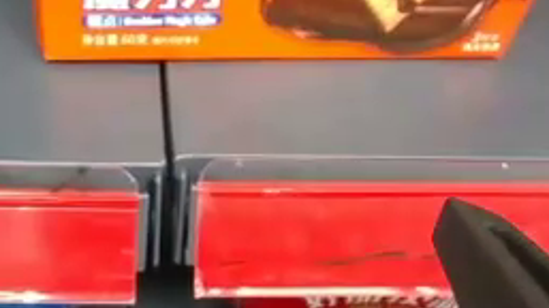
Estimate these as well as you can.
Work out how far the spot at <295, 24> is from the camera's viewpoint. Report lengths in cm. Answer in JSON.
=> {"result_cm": 26.9}
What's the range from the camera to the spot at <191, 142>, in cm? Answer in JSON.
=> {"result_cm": 24.0}
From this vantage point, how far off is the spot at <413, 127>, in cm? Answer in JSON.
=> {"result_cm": 26.4}
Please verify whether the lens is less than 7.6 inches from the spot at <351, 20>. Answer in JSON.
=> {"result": false}
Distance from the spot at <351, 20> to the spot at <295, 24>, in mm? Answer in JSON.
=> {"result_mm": 20}
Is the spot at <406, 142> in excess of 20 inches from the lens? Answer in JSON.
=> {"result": false}
